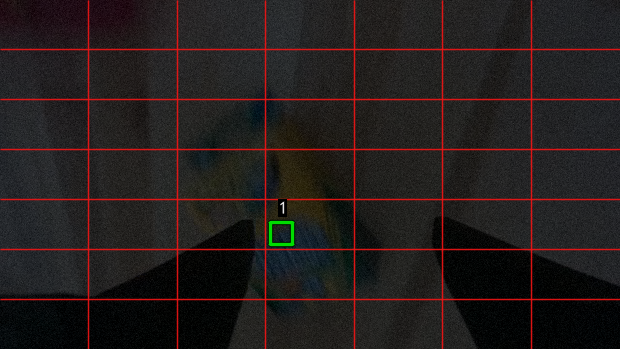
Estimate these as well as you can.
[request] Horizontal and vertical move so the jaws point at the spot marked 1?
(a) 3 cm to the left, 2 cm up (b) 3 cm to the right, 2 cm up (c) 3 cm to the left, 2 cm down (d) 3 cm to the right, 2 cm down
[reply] c
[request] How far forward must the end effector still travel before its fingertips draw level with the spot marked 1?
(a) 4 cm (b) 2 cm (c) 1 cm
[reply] a
